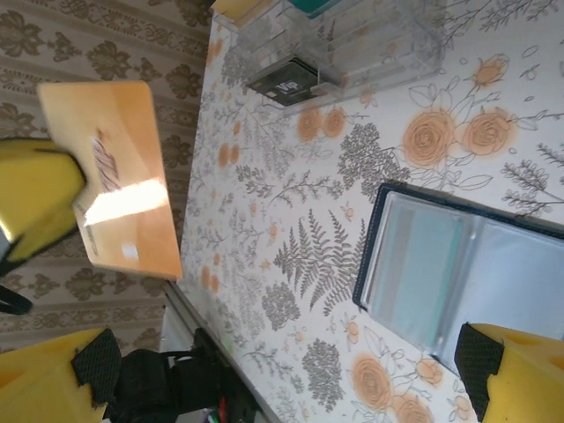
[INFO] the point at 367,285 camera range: 27.5 cm
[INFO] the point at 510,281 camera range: 18.7 cm
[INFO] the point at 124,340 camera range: 73.0 cm
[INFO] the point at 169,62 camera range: 66.9 cm
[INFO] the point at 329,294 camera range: 32.1 cm
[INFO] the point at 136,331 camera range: 74.0 cm
